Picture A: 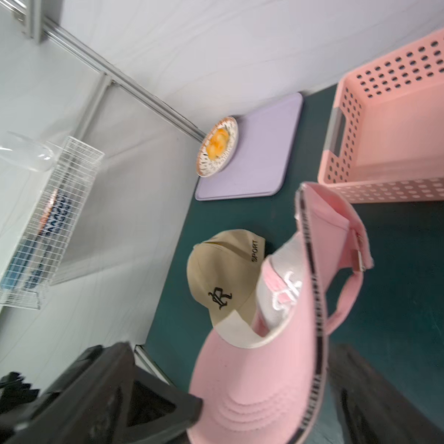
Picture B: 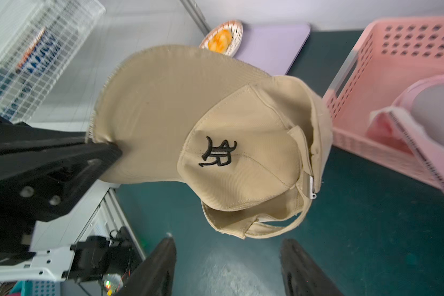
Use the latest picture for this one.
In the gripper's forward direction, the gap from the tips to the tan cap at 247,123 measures 4.4 in.
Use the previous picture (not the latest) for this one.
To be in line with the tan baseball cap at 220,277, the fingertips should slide 0.5 in left.
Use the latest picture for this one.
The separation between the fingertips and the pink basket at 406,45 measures 17.6 in.
